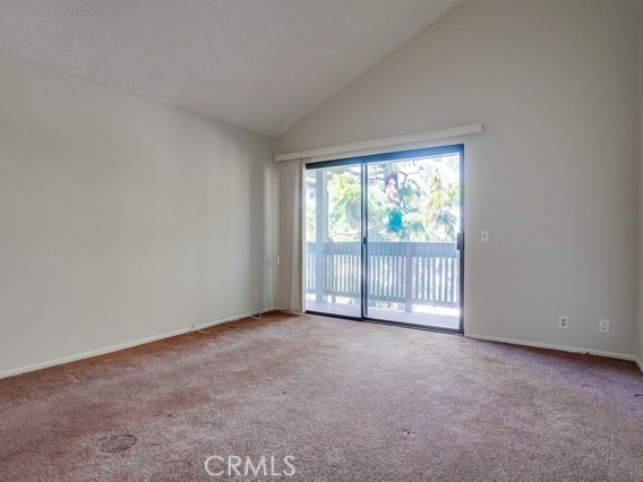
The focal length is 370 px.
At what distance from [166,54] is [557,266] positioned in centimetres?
401

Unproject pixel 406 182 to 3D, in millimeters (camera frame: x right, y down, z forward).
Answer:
(1059, -728, 4668)

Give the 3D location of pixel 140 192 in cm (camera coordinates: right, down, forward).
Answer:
(-179, -48, 359)

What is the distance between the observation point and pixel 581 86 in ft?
11.1

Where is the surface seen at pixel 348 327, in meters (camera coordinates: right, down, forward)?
(0.30, 0.99, 4.28)

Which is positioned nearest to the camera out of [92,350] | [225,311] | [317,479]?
[317,479]

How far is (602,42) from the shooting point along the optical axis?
10.8 ft

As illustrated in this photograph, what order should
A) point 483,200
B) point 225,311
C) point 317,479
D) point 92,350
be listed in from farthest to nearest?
1. point 225,311
2. point 483,200
3. point 92,350
4. point 317,479

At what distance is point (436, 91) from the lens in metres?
4.08

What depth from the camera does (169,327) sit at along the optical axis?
12.7 feet

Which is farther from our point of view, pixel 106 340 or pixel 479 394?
pixel 106 340

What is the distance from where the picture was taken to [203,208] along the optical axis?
4.23 metres

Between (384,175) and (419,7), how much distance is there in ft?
5.91

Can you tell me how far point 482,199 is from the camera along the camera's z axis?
3.84 metres

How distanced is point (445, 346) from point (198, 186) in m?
3.11

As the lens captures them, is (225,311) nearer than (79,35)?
No

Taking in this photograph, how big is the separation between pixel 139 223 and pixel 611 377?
13.7 ft

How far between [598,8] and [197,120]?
3947 millimetres

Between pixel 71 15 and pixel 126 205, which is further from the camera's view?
pixel 126 205

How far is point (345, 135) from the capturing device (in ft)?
15.4

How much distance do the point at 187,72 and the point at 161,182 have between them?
1.11m

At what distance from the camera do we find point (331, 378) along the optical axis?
8.90 ft

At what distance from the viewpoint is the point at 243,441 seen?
1.85 metres
